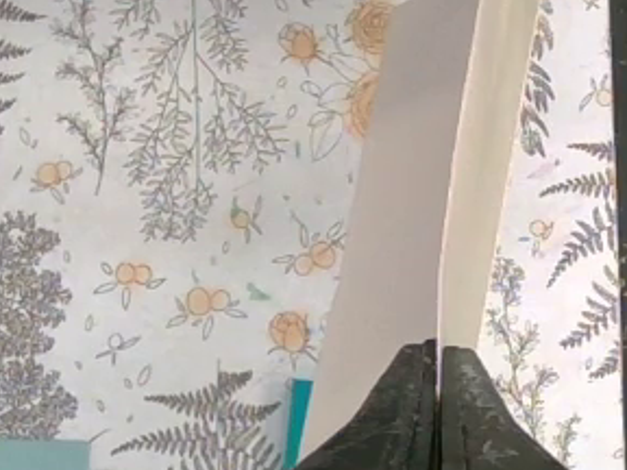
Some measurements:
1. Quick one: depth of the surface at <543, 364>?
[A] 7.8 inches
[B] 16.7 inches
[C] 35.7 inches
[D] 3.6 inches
B
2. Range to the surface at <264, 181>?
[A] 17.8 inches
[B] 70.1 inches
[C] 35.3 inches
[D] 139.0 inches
A
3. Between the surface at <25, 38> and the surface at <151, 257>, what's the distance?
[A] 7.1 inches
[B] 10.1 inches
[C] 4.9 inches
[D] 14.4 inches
C
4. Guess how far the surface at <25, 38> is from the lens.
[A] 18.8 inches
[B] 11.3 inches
A
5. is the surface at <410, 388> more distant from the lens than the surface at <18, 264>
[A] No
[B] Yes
A
